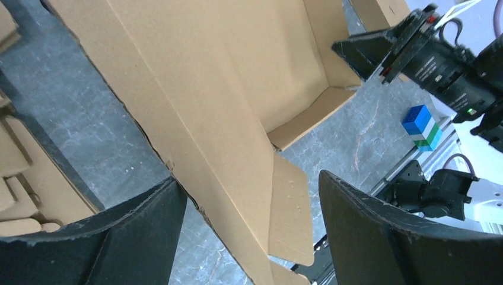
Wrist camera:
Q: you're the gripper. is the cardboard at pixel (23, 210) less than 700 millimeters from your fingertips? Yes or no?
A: Yes
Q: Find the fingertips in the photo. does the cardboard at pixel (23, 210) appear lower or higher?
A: Lower
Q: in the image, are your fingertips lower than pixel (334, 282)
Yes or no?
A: No
